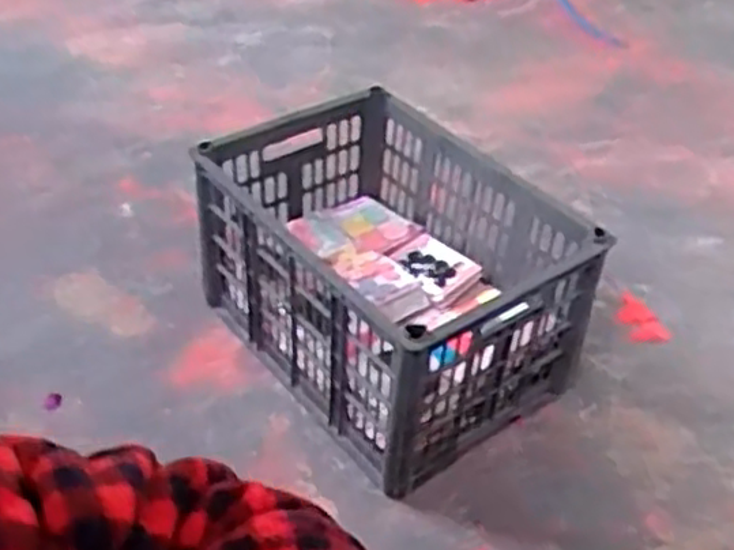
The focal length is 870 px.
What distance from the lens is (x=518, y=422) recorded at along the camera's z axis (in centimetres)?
119.2

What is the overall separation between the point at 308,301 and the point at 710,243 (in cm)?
77.9

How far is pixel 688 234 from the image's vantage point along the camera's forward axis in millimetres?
1539

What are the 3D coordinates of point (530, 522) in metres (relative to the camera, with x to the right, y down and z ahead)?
(0.208, 0.315, 1.110)

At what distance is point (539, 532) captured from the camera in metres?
1.097

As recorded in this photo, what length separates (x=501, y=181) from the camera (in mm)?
1194

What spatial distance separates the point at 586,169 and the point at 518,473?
0.685 m

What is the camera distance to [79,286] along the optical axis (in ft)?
4.692

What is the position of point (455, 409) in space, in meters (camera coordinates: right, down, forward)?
(0.111, 0.168, 1.092)

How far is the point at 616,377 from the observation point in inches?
50.34

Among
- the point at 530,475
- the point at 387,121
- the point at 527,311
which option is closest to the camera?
the point at 527,311

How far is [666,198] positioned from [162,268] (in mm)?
911

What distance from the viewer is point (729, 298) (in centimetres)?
143.3

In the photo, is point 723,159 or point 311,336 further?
point 723,159

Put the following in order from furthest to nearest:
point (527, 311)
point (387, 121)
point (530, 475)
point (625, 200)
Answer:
point (625, 200)
point (387, 121)
point (530, 475)
point (527, 311)

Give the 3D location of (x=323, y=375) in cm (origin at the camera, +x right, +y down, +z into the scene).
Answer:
(-5.9, 13.5, 116.7)

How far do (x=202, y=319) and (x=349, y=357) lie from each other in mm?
390

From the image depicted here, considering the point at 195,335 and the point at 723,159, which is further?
the point at 723,159

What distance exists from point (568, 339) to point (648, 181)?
59.2 cm

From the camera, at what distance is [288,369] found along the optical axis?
1278 mm

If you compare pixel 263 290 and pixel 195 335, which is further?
pixel 195 335

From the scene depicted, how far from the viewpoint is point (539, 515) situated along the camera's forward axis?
1.115 metres

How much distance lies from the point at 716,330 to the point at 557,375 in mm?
294
